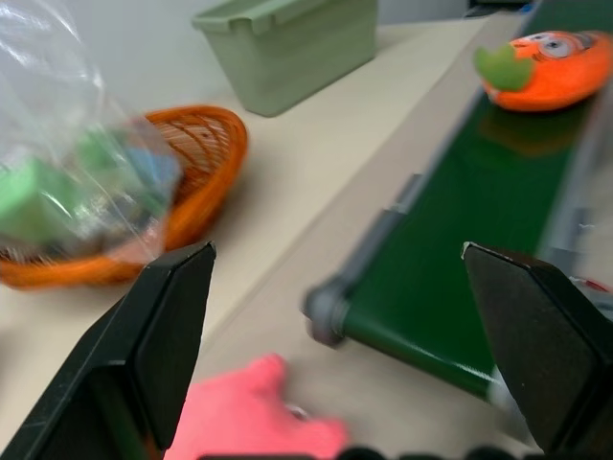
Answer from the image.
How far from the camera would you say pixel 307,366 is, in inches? It's 9.7 inches away.
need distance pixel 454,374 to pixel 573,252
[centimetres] I get 9.0 centimetres.
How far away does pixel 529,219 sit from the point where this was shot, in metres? That's 0.211 metres.
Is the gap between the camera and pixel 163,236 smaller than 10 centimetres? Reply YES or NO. NO
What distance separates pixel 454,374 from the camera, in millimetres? Maybe 165 millimetres.
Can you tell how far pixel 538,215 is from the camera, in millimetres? It's 212 millimetres away.
